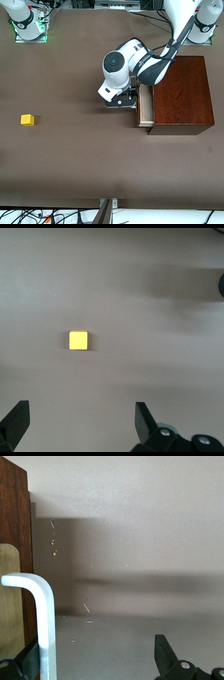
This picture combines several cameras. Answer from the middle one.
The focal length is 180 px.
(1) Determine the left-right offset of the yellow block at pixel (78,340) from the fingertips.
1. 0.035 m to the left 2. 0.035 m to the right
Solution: 1. 0.035 m to the left
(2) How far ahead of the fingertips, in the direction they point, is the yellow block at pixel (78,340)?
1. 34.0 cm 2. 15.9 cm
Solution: 1. 34.0 cm
